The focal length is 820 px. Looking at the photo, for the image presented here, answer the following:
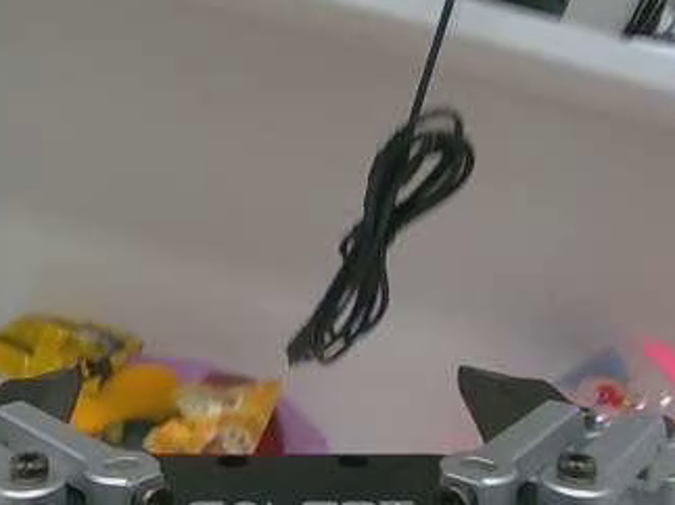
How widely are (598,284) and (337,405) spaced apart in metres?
0.231

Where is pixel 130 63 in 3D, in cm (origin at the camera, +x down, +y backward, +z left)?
(-14.3, -59.8, 15.6)

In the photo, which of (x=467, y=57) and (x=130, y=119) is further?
(x=130, y=119)

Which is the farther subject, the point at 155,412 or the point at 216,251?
the point at 216,251

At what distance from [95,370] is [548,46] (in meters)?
0.343

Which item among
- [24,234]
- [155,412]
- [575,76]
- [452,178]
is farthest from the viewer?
[24,234]

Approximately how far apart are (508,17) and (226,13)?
268mm

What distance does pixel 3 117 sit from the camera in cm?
59.2

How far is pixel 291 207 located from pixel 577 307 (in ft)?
0.805

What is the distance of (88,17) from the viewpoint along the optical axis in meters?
0.586

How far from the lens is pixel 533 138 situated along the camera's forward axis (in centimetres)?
65.5

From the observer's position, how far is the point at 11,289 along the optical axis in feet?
2.036

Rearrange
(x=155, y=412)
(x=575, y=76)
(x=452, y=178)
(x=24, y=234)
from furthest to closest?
(x=24, y=234) > (x=155, y=412) > (x=575, y=76) > (x=452, y=178)

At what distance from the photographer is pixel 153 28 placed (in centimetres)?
59.4

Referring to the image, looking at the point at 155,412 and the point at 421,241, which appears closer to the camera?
the point at 155,412

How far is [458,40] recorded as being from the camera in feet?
1.333

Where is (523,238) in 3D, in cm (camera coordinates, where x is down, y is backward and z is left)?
(-1.2, -67.1, -14.5)

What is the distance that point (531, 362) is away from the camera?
2.271ft

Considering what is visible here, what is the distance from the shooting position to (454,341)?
680 millimetres

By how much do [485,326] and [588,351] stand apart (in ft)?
0.288

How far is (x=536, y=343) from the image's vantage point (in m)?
0.690

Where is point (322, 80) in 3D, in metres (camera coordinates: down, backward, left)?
(-0.132, -0.622, 0.012)

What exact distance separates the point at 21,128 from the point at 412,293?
1.088 ft
